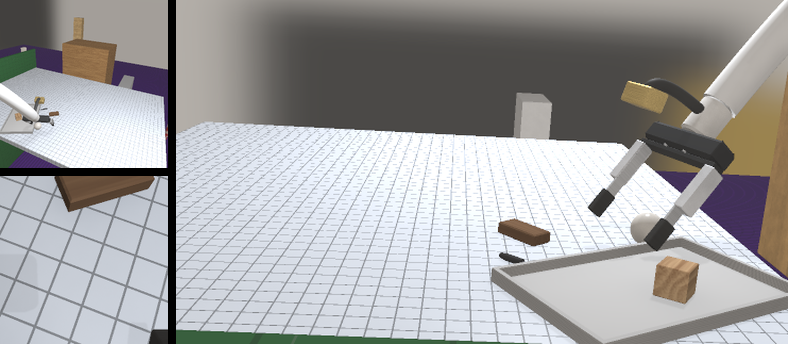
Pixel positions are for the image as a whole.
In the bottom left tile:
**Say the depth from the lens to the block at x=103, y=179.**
Approx. 177 millimetres

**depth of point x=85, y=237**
Approx. 177 millimetres

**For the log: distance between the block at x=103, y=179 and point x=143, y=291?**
Approx. 75 millimetres

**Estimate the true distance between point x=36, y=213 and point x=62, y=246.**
Approx. 28 millimetres

